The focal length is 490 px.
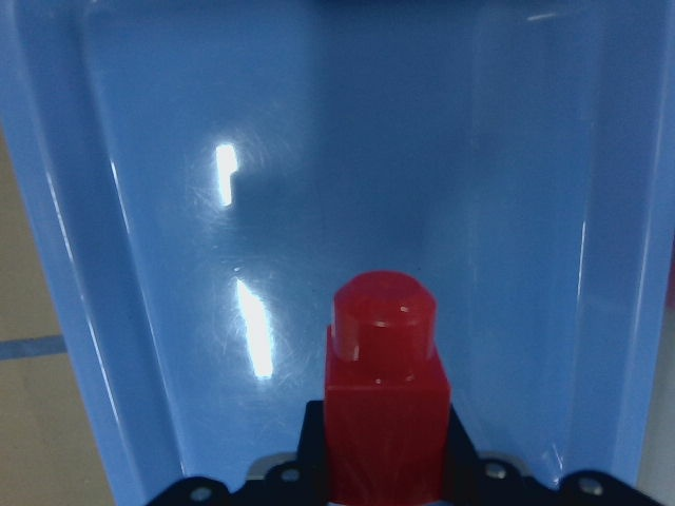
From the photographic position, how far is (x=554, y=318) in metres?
0.254

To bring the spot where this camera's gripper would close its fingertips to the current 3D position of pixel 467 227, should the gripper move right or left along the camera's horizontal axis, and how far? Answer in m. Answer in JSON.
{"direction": "right", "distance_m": 0.048}

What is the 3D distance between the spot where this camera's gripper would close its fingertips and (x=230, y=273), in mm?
105

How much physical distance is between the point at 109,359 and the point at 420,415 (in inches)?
5.89

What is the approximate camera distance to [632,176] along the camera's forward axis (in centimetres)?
21.4

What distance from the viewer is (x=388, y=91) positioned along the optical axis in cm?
20.9

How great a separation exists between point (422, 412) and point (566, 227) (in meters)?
0.155

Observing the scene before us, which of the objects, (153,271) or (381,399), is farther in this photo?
(153,271)

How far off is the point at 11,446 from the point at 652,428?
0.354 meters

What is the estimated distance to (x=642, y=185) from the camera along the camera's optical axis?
0.210 meters

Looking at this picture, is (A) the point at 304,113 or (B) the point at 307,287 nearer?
(A) the point at 304,113

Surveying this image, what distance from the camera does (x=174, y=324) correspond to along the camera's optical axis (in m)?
0.234

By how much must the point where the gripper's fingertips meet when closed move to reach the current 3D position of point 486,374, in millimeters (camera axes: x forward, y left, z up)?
(101, -66, -7)

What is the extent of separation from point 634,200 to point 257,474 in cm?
19.6

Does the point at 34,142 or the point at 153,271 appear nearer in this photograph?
the point at 34,142

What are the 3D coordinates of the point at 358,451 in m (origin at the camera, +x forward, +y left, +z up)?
(0.128, -0.005, -0.052)

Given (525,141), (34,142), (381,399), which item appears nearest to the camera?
(381,399)

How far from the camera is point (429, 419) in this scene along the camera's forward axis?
12.3 centimetres

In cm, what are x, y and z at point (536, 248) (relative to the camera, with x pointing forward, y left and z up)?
(23.9, -9.6, 0.3)

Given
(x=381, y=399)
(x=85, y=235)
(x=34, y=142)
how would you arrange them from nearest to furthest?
(x=381, y=399), (x=34, y=142), (x=85, y=235)

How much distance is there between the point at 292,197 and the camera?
220mm

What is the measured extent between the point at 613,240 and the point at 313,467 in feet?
0.602

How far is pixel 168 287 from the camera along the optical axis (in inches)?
8.95

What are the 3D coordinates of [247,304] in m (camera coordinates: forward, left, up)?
(0.234, 0.045, -0.024)

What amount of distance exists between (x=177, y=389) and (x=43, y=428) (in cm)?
7.2

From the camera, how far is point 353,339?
0.411 ft

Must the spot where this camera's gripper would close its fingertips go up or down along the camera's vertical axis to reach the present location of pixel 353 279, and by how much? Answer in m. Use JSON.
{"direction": "up", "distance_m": 0.051}
